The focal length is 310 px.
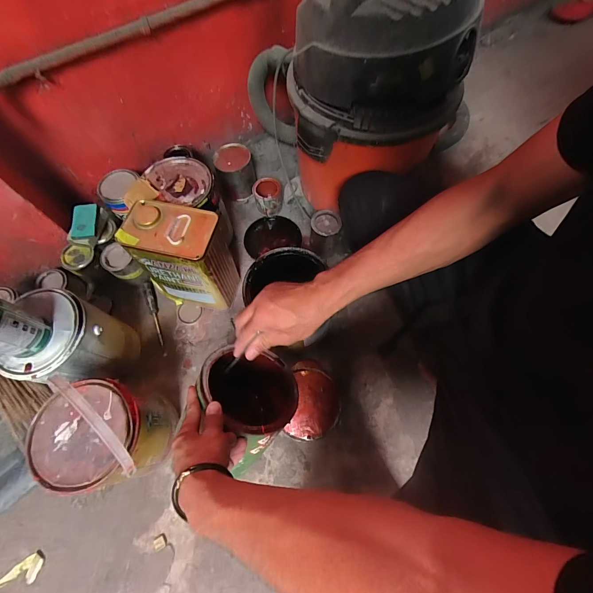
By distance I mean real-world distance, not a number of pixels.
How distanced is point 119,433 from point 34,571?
0.355 meters

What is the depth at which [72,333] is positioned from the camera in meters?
0.526

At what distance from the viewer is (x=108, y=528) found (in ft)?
1.926

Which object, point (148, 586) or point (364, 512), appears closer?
point (364, 512)

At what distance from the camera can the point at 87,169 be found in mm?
734

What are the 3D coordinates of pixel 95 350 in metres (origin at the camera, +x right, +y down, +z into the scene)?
(-0.367, 0.099, 0.572)

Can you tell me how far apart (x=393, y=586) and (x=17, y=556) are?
743mm

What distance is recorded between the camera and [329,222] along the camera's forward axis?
741 millimetres

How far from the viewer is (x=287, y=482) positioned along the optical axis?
628 millimetres

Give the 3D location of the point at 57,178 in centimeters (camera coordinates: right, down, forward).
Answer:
(-52.8, -26.1, 69.3)

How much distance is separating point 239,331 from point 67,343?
0.298m

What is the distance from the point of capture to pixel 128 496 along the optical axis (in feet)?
2.005

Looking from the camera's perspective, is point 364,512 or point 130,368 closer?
point 364,512

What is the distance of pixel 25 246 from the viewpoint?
643mm

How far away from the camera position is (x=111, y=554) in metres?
0.573

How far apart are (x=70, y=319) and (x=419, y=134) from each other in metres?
0.663

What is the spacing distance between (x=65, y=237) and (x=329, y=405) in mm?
678

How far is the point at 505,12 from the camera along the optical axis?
0.866 m

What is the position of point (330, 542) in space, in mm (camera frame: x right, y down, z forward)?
(22, 161, 205)

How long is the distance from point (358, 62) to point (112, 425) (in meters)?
0.636

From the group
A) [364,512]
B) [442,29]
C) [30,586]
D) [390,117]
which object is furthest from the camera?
[30,586]

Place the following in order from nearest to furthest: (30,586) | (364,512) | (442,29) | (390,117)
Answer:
(364,512)
(442,29)
(390,117)
(30,586)

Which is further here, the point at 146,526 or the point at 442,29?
the point at 146,526
